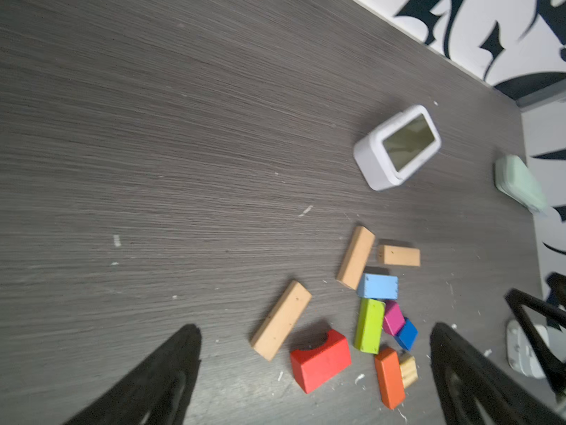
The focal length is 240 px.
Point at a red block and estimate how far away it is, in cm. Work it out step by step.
Position in the image: (319, 363)
Opposite edges: (294, 376), (348, 345)
Apparent size = sqrt((348 - 294)^2 + (376 - 345)^2) = 62 px
True size: about 6.5 cm
Distance = focal length * true size / apparent size = 240 * 6.5 / 62 = 25.2 cm
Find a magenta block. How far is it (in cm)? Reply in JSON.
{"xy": [394, 321], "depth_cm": 32.6}
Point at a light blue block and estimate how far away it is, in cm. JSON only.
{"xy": [378, 287], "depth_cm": 32.0}
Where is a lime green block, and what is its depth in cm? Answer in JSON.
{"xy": [371, 316], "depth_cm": 30.8}
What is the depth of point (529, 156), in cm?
69.0
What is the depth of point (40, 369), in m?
0.175
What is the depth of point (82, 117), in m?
0.203
